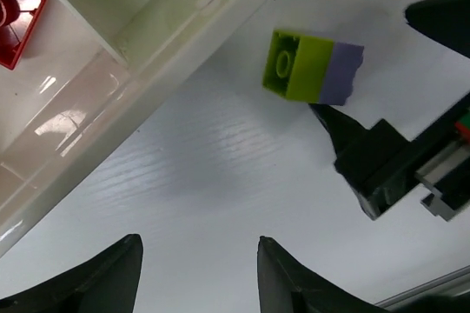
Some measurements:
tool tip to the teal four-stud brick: Not in this picture
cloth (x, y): Not in the image
